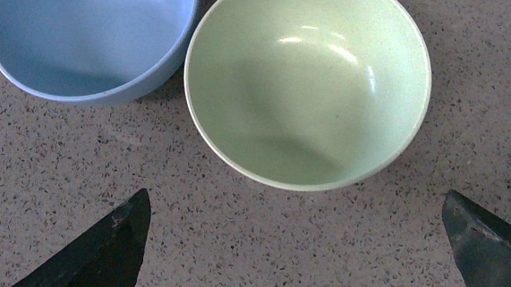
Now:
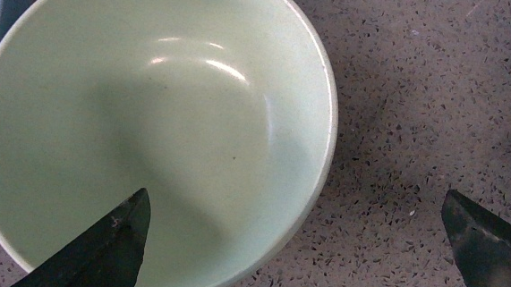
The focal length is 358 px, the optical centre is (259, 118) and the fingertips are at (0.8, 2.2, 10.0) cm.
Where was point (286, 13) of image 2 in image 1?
[393, 11]
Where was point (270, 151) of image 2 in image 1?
[367, 113]
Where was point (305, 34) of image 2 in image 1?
[407, 26]
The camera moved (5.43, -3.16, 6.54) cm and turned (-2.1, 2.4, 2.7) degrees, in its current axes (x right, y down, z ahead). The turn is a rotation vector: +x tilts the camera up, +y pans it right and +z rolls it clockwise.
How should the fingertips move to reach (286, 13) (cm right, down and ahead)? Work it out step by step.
Same point in image 1: (393, 11)
Lens distortion: small
Without the rotation = (393, 11) rotated by (2.1, -2.4, -2.7) degrees = (372, -8)
Shift in x = 372 - 286 = 86 px
Pixels from centre = 372 - 259 = 113 px
Depth = (focal length * move right - pixels from centre * move ahead) / shift = (358 * 5.43 - 113 * 6.54) / 86 = (1943.94 - 739.02) / 86 = 1204.92 / 86 = 14.0 cm
Right of the camera = (x - centre x) * depth / focal length = (286 - 259) * 14.0 / 358 = 1.1 cm
Down from the camera = (y - centre y) * depth / focal length = (13 - 118) * 14.0 / 358 = -4.1 cm
From the fingertips = (right, down, depth) - fingertips = (1.1, -4.1, 14.0) - (0.8, 2.2, 10.0) = (0.3, -6.3, 4.0) cm
Between the fingers? no
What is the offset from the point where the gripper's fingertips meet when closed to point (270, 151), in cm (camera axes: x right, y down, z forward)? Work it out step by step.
Same point in image 1: (367, 113)
Lens distortion: small
Without the rotation = (367, 113) rotated by (2.1, -2.4, -2.7) degrees = (350, 95)
Shift in x = 350 - 270 = 80 px
Pixels from centre = 350 - 259 = 91 px
Depth = (focal length * move right - pixels from centre * move ahead) / shift = (358 * 5.43 - 91 * 6.54) / 80 = (1943.94 - 595.14) / 80 = 1348.8 / 80 = 16.9 cm
Right of the camera = (x - centre x) * depth / focal length = (270 - 259) * 16.9 / 358 = 0.5 cm
Down from the camera = (y - centre y) * depth / focal length = (151 - 118) * 16.9 / 358 = 1.6 cm
From the fingertips = (right, down, depth) - fingertips = (0.5, 1.6, 16.9) - (0.8, 2.2, 10.0) = (-0.3, -0.6, 6.9) cm
Between the fingers? no
